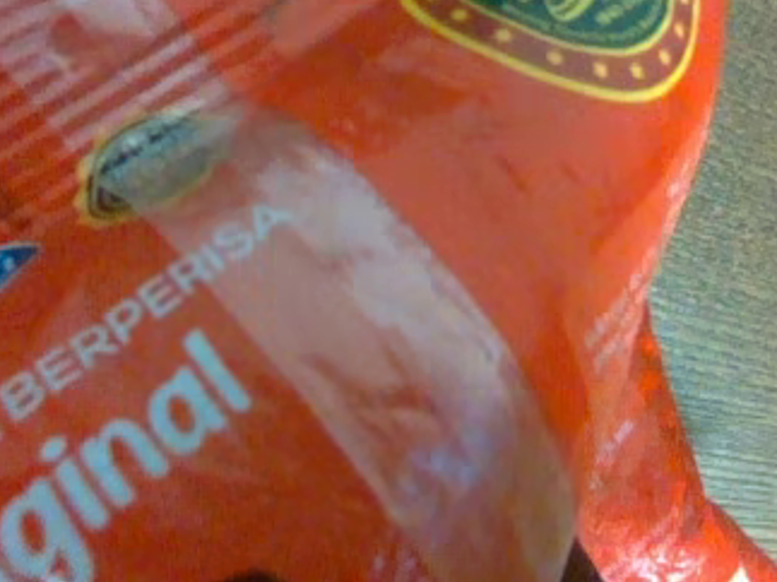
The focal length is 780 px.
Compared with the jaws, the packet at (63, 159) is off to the left.
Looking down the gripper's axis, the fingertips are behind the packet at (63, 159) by 1.5 centimetres.
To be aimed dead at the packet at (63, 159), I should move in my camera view up.
